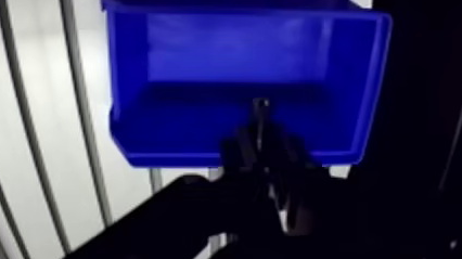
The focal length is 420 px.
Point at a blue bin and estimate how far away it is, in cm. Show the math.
Location: (219, 43)
Opposite edges: (112, 74), (382, 74)
Size in the image = 382 - 112 = 270 px
Actual size ≈ 17.2 cm
Distance from the camera = focal length * actual size / size in the image = 420 * 17.2 / 270 = 26.8 cm
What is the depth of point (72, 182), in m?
0.35
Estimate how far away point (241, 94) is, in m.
0.31
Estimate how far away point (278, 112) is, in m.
0.30
